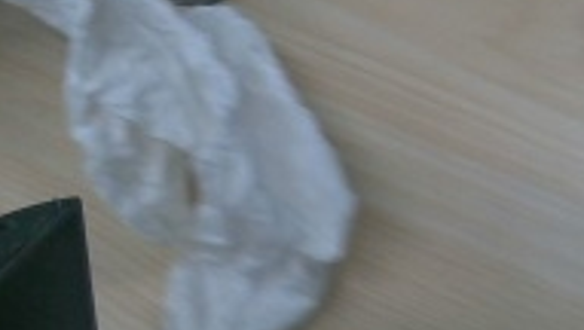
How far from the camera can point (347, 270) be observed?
13.8cm

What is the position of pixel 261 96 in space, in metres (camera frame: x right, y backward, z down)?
(-0.006, -0.135, -0.014)

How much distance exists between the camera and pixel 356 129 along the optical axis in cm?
15.4

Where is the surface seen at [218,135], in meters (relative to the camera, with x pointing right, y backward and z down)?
(-0.013, -0.123, -0.005)

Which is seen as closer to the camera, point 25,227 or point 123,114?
point 25,227

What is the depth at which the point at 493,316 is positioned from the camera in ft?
0.415

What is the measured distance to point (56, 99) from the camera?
0.582ft

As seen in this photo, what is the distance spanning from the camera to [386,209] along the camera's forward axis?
142mm

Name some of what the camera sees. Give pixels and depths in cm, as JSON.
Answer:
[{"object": "crumpled white tissue", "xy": [209, 175], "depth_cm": 12.2}]

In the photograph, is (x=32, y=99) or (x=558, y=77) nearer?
(x=558, y=77)

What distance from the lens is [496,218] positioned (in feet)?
0.446

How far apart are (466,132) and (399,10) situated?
0.132 feet

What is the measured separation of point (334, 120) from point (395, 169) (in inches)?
0.78

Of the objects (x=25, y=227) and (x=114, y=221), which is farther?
(x=114, y=221)

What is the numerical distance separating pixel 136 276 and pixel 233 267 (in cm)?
2.6

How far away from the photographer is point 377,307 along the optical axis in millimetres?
132

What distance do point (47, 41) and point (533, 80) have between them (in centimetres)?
12.9

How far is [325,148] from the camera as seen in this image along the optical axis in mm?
131
